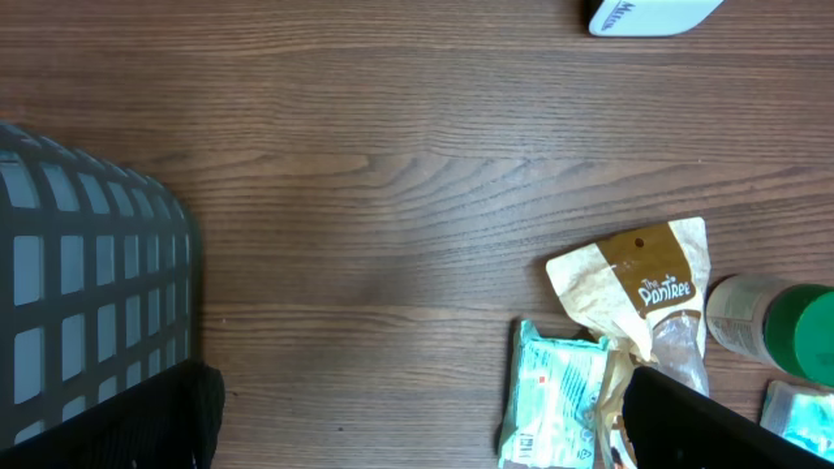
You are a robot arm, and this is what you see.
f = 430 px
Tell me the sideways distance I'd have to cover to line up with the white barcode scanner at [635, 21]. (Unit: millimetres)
right: 165
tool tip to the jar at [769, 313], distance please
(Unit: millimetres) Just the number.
319
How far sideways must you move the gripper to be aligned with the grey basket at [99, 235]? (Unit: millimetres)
left: 150
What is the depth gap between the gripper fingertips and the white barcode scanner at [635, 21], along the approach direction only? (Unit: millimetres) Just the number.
290
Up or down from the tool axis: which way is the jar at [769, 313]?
down
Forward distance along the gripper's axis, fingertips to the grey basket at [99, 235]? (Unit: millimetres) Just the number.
106
